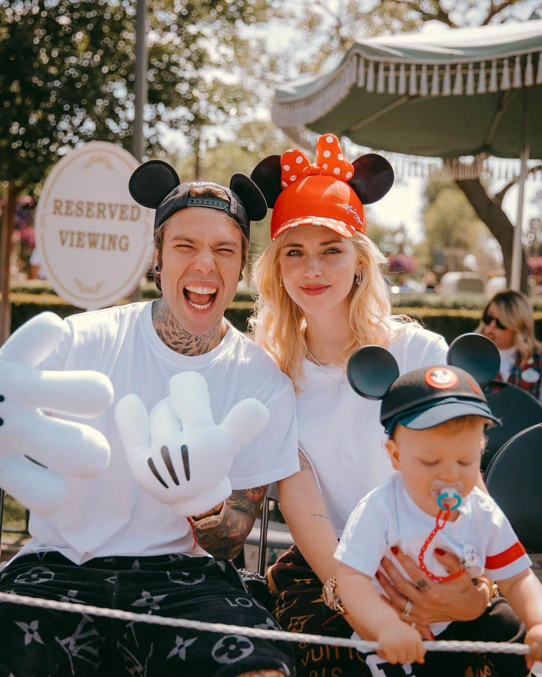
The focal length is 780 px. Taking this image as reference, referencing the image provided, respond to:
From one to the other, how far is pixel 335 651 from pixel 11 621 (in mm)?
830

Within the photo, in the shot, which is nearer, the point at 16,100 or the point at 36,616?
the point at 36,616

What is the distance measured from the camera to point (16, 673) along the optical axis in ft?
5.62

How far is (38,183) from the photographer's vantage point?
29.6ft

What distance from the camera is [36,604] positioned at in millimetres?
1625

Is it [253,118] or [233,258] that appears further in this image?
[253,118]

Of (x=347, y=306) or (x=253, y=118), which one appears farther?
(x=253, y=118)

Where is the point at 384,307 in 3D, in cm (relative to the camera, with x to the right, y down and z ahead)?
(38, -11, 263)

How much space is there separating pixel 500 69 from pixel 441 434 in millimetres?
4031

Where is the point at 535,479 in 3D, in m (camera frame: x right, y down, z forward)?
(0.86, 0.46, 2.53)

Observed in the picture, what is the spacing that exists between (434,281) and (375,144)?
16.6 meters

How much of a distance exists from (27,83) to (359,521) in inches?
301

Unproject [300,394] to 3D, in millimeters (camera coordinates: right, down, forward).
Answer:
(99, 186, 2562)

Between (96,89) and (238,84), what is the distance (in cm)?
279

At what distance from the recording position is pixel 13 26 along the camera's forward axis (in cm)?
812

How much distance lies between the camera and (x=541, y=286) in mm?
30156

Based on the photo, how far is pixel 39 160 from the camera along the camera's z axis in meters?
8.55

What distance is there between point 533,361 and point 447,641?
413 cm

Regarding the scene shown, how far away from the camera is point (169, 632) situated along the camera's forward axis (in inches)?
73.6

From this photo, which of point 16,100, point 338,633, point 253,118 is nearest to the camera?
point 338,633

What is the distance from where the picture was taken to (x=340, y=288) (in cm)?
249

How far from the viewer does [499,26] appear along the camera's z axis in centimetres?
577

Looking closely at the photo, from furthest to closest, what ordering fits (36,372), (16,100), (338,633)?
(16,100) > (338,633) > (36,372)
